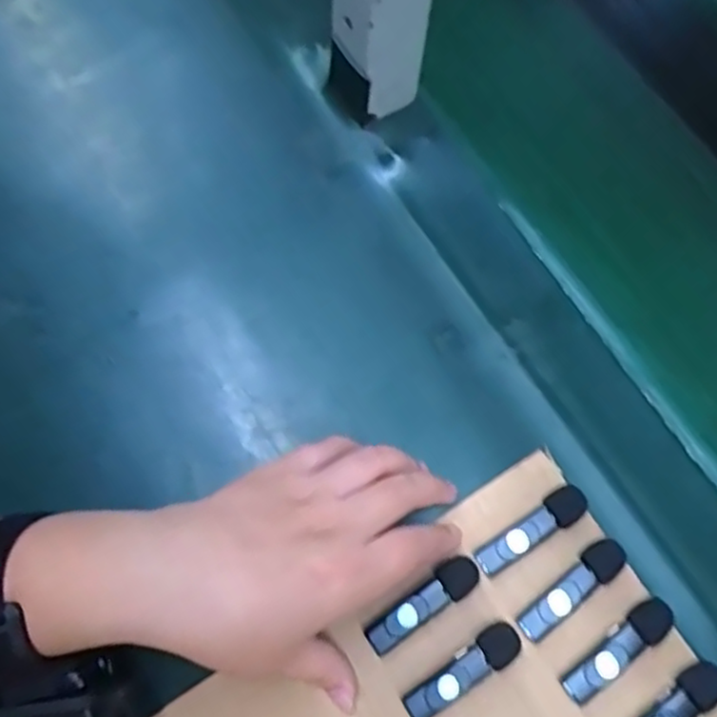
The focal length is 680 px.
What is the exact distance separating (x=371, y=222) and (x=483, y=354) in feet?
0.352

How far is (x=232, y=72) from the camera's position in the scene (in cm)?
46.0

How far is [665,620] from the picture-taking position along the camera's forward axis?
1.103ft

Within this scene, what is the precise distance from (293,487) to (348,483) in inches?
1.03

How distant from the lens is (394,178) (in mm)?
427

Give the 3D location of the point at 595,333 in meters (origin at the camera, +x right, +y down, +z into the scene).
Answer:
(0.146, -0.016, 0.412)

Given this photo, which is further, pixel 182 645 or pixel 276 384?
pixel 276 384

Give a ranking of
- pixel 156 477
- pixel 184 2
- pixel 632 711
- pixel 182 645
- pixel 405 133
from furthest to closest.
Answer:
pixel 184 2
pixel 405 133
pixel 156 477
pixel 632 711
pixel 182 645

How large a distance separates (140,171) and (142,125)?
0.033 metres

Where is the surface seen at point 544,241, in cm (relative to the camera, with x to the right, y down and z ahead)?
(11.9, -7.5, 43.0)

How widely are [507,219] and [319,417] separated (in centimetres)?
17.5

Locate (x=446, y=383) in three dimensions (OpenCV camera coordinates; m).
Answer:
(0.051, 0.014, 0.393)

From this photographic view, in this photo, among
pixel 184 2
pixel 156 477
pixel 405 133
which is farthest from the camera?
pixel 184 2

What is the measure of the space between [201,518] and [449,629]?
139mm

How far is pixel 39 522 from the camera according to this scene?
0.302 m

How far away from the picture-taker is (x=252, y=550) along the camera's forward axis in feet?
0.943

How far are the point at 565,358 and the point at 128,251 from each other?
0.924 ft

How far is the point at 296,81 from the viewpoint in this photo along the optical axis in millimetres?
453

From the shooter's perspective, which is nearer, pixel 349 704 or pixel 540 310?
pixel 349 704

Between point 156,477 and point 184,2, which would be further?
point 184,2

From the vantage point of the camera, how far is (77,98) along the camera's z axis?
45.7cm

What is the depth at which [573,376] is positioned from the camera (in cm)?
39.6

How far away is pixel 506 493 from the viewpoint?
1.202ft
